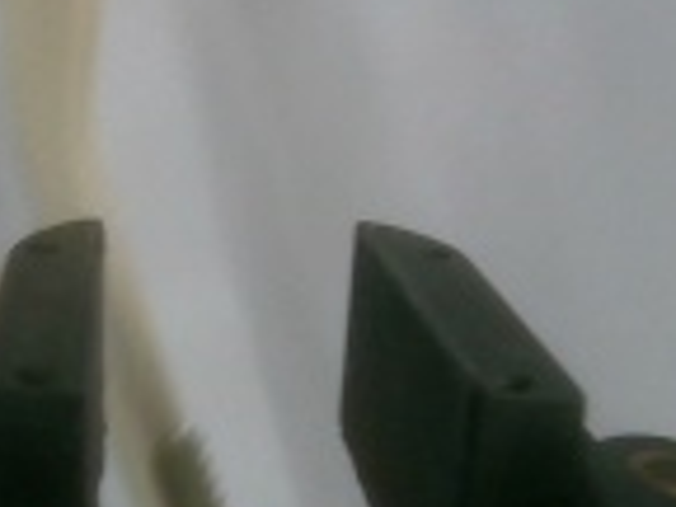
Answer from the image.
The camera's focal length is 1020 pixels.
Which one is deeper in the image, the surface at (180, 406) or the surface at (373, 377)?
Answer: The surface at (180, 406)
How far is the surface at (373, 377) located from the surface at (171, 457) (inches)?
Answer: ~3.1 inches
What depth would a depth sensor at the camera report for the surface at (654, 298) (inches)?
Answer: ~7.6 inches
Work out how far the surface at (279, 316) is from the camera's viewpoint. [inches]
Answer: ~6.9 inches
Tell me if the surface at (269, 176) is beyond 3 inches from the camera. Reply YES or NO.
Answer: YES
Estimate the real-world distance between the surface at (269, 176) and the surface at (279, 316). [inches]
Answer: ~1.0 inches
